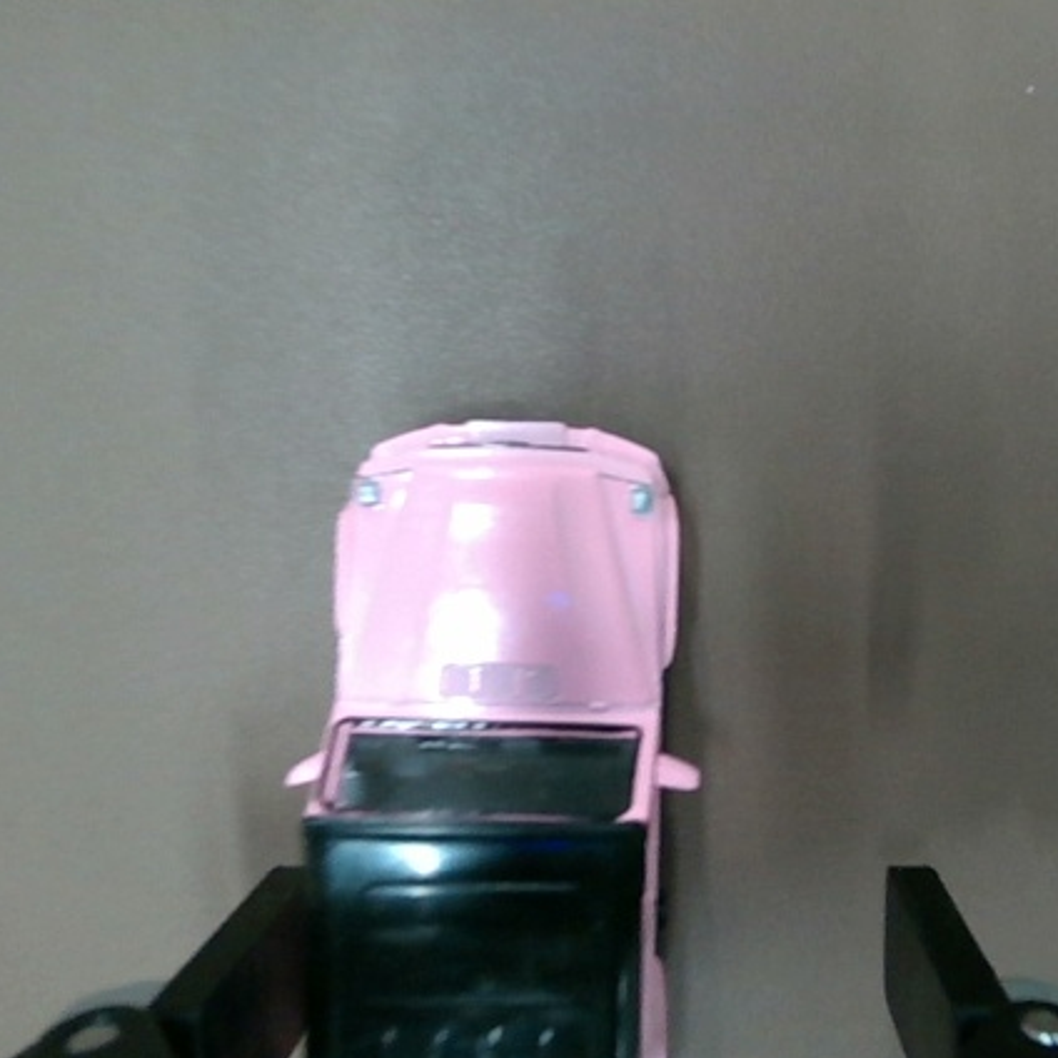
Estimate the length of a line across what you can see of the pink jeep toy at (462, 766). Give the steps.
Physical size ≈ 6.5 cm
Endpoints: (295, 766), (689, 766)
Size in the image = 689 − 295 = 394 px
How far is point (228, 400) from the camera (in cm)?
16.4
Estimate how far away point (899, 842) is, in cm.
17.1
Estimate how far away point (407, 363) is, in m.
0.165
